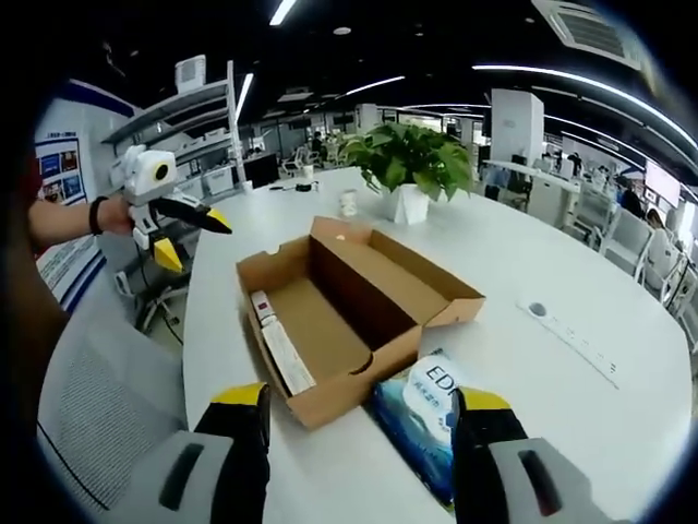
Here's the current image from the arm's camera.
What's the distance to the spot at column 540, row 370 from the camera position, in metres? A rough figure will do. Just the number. 0.24
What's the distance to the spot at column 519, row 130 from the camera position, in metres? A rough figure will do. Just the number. 3.30
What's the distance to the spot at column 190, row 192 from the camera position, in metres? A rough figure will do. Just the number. 1.58
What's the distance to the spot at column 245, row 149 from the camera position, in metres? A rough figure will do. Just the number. 4.83
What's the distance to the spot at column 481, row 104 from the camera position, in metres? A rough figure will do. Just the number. 3.86
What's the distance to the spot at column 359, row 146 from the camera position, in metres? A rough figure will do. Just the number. 0.57
